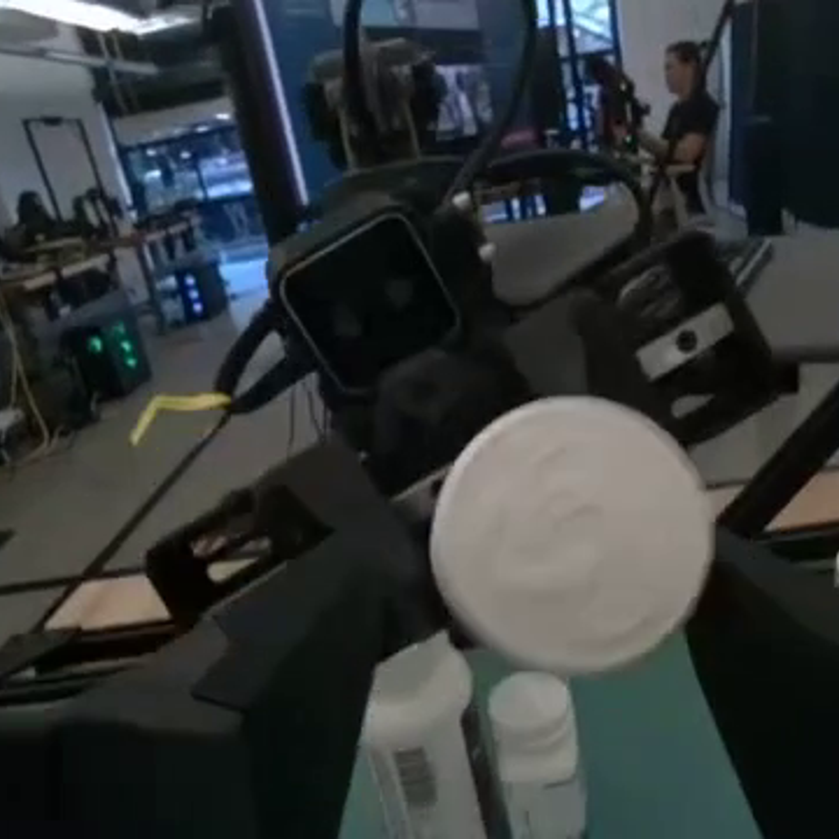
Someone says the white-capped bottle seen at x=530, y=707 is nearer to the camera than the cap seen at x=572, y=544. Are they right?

No.

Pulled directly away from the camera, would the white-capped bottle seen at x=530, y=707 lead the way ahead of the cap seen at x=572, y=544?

Yes.

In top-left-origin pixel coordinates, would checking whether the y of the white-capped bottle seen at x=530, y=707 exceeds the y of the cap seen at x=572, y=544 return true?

Yes.

